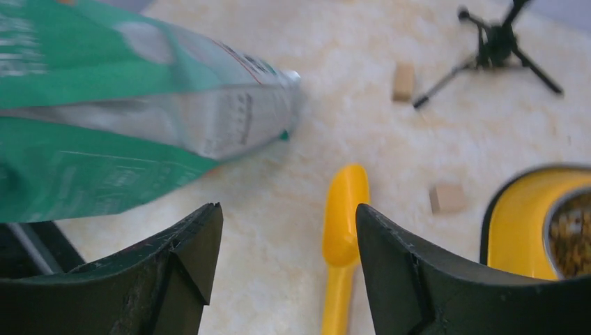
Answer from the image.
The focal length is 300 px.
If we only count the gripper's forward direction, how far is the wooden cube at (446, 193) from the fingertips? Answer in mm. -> 123 mm
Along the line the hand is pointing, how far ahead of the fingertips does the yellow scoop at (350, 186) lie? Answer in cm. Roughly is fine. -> 12 cm
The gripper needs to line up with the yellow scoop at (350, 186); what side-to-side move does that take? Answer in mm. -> right 63 mm
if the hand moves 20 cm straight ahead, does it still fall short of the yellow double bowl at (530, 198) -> no
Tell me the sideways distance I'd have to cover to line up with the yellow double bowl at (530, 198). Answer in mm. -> right 267 mm
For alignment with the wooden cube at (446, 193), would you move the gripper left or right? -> right
